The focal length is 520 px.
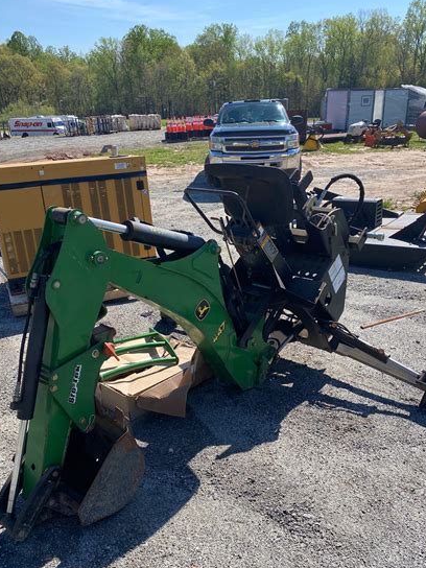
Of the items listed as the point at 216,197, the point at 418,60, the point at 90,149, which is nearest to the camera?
the point at 216,197

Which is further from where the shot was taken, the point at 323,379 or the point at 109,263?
the point at 323,379

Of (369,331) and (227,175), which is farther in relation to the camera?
(369,331)

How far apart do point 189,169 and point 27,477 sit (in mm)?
17449

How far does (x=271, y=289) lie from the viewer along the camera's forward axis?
458 cm

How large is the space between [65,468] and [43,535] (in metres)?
0.40

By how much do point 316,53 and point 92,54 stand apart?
105 ft

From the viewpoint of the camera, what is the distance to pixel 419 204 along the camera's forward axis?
990 cm

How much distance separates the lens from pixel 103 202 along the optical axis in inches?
283

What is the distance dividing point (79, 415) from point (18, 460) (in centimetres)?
43

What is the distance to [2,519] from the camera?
9.69ft

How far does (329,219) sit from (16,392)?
299cm

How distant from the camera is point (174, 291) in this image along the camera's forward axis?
354cm

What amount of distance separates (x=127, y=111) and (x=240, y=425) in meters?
70.9

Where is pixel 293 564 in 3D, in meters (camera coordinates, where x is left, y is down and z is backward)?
(-0.45, 1.57, -2.86)

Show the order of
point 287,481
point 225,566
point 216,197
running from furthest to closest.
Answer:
point 216,197
point 287,481
point 225,566

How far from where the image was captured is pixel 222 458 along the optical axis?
3758mm

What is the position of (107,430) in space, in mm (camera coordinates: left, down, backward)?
(680, 942, -3321)

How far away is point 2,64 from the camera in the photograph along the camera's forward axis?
6926 cm

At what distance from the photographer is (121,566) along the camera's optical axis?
2874mm

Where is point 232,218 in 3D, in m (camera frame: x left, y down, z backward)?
(-0.16, -0.53, -4.25)

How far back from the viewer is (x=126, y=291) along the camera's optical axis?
3.25 meters

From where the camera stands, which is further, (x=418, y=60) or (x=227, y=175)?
(x=418, y=60)
